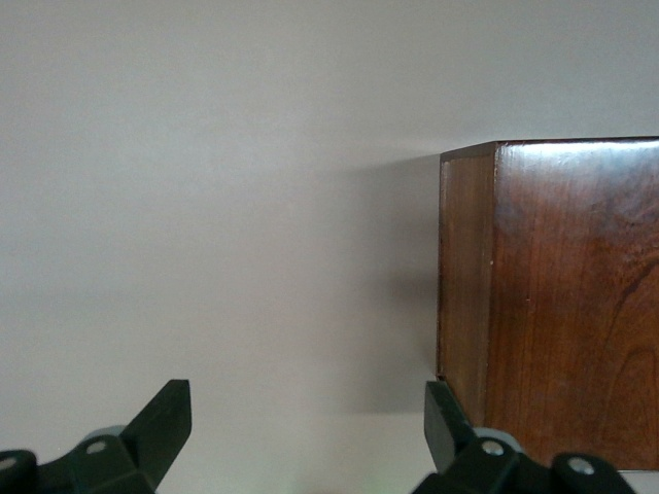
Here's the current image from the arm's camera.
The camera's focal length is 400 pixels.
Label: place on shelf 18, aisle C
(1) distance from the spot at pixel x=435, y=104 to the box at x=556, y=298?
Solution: about 314 mm
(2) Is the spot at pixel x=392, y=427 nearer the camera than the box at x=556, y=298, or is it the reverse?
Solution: the box at x=556, y=298
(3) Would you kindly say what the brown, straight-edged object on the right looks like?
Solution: It looks like a wooden box or cabinet.
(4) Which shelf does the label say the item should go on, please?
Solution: Shelf 18
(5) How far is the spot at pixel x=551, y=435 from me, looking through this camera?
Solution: about 411 mm
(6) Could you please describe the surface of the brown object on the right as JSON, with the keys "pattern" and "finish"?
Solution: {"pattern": "wood grain", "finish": "glossy"}
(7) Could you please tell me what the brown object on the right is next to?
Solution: It is next to a plain, pale wall.
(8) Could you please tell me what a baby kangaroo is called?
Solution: A baby kangaroo is called a joey.
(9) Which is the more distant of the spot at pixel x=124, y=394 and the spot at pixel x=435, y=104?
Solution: the spot at pixel x=124, y=394
